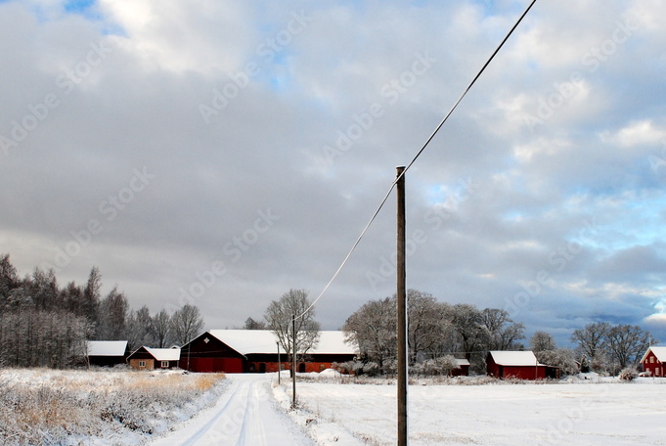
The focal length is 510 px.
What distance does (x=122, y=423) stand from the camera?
51.1 ft

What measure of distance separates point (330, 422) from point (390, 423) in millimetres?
4354

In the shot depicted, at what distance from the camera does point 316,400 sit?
120ft

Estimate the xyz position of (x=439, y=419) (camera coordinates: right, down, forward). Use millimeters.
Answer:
(5689, 10534, 26869)

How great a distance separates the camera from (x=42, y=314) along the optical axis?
231 feet

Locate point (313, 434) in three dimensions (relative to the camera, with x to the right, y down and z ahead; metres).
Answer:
(-0.66, 7.14, 16.66)

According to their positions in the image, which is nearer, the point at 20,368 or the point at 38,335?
the point at 20,368

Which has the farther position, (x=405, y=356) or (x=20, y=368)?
(x=20, y=368)

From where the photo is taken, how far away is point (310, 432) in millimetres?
17286

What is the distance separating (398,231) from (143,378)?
37618mm

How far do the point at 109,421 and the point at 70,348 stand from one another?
66.4 metres

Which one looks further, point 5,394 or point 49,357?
point 49,357

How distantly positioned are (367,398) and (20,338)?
51.2 m

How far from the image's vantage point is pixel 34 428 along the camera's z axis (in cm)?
1111

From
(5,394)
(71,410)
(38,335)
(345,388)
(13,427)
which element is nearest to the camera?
(13,427)

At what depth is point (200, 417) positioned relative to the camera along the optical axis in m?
22.1

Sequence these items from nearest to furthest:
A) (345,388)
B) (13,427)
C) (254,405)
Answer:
(13,427), (254,405), (345,388)

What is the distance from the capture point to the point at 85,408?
51.0ft

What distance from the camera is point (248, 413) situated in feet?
80.6

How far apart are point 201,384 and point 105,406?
24406mm

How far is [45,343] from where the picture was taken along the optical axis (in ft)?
220

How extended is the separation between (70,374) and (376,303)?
4324 centimetres

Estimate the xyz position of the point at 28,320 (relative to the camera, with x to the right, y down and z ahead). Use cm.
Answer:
(-4163, 1337, 6745)
